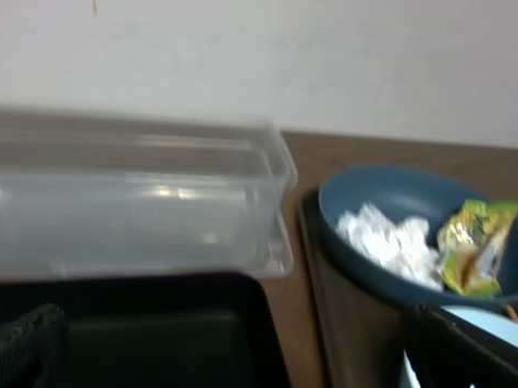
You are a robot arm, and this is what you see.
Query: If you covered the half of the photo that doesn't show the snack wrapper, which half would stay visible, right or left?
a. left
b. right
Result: b
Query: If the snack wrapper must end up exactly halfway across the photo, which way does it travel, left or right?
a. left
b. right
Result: a
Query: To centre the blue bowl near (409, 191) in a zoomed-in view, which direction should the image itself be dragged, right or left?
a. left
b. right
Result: a
